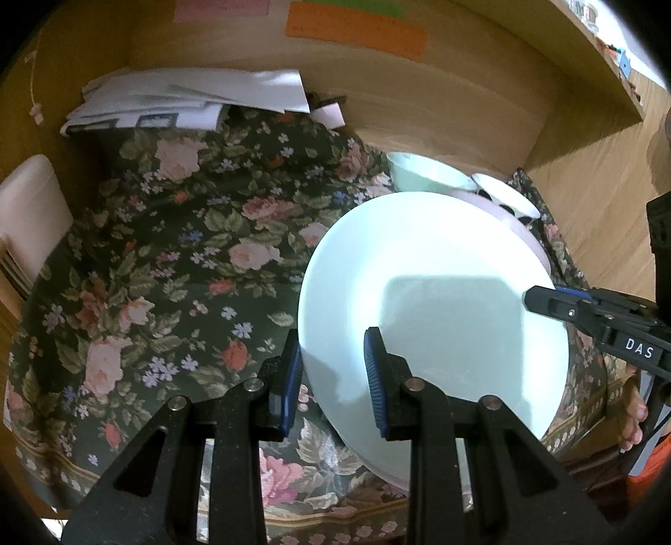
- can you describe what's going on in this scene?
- a large pale plate sits on a dark floral cloth, with a few small bowls just behind it. black gripper jaws reach in from the bottom, and another gripper marked das is at the right with a hand near it. papers are piled at the back against a wooden surface.
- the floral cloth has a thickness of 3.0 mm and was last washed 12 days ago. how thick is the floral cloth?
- the floral cloth is 3.0 mm thick.
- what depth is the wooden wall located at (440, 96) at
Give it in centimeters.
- Around 33.3 cm.
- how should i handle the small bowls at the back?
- gently, don't knock them together
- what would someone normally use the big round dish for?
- serving or holding food
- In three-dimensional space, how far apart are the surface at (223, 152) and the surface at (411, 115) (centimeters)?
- Around 30.6 cm.
